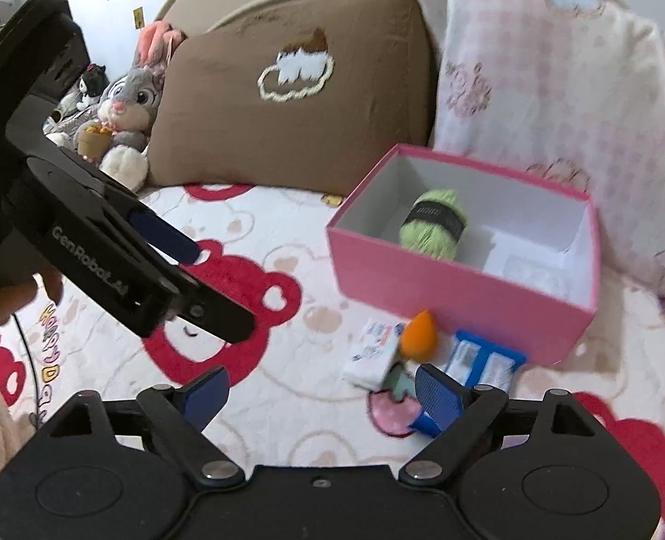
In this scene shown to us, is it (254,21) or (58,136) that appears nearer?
(254,21)

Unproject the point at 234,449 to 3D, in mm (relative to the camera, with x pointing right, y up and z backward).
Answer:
(-99, -181, -305)

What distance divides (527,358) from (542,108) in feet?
1.002

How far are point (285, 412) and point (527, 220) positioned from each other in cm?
40.6

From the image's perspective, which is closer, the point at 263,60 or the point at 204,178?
the point at 263,60

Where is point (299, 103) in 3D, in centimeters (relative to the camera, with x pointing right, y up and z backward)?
(-5.1, 26.6, -50.6)

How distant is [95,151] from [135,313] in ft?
2.574

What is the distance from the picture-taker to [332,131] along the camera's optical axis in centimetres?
50.2

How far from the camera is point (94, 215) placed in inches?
4.03

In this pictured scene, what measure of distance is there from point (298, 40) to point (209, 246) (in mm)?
374

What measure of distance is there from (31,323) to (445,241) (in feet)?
2.312

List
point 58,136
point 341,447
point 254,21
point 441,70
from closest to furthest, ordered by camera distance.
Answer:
point 341,447 < point 441,70 < point 254,21 < point 58,136

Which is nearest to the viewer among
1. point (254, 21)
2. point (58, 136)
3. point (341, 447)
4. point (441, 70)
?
point (341, 447)

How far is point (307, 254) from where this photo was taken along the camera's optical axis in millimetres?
497

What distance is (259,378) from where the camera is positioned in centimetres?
36.7

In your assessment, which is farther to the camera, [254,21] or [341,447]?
[254,21]

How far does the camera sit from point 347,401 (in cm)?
33.8

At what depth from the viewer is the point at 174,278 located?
129mm

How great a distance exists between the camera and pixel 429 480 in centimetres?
5.1

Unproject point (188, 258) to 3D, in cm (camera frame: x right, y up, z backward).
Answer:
(-10.0, 0.9, -22.8)

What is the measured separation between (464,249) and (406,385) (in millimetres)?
218

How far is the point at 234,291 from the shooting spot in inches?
18.34

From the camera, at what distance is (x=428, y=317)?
35.8cm
